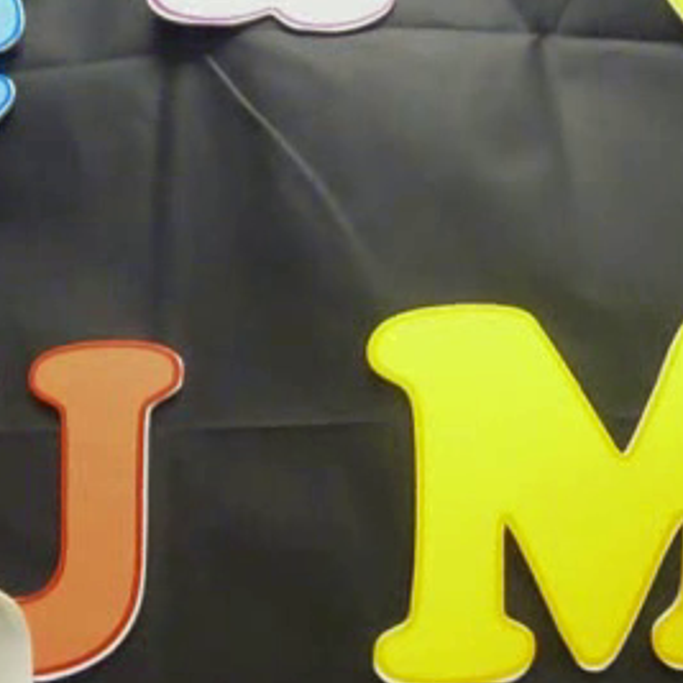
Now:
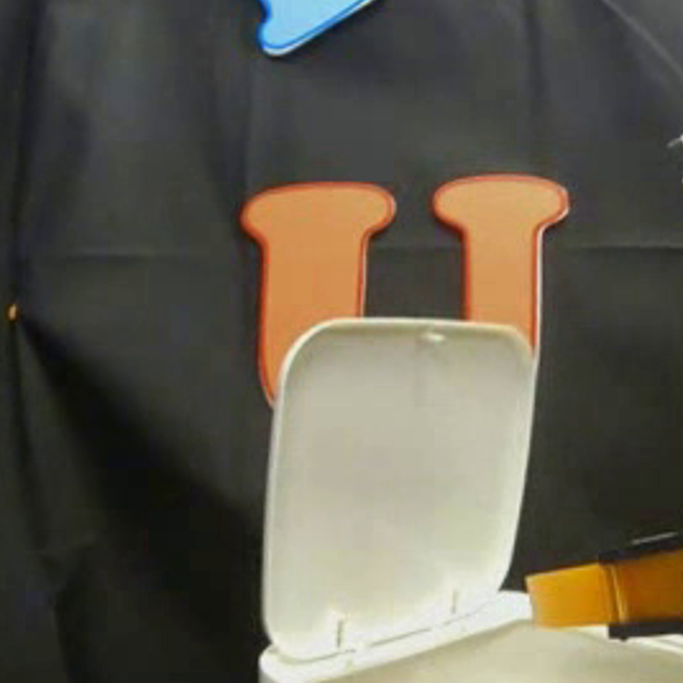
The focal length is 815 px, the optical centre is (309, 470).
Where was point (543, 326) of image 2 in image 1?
[150, 525]
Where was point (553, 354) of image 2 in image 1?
[162, 560]
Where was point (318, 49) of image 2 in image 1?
out of view
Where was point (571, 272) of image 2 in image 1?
[184, 457]
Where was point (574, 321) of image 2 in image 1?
[188, 516]
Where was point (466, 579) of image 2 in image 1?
out of view
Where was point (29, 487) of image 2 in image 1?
out of view
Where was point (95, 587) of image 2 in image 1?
out of view
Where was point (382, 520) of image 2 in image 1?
out of view
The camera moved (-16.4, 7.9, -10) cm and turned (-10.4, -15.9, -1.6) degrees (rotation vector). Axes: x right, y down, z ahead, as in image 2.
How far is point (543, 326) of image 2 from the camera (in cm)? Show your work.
Match in image 1: (150, 525)
Lens distortion: too large to triangulate
Depth ≈ 70.0 cm
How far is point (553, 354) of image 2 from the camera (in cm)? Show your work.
Match in image 1: (162, 560)
Lens distortion: too large to triangulate
Depth ≈ 70.0 cm
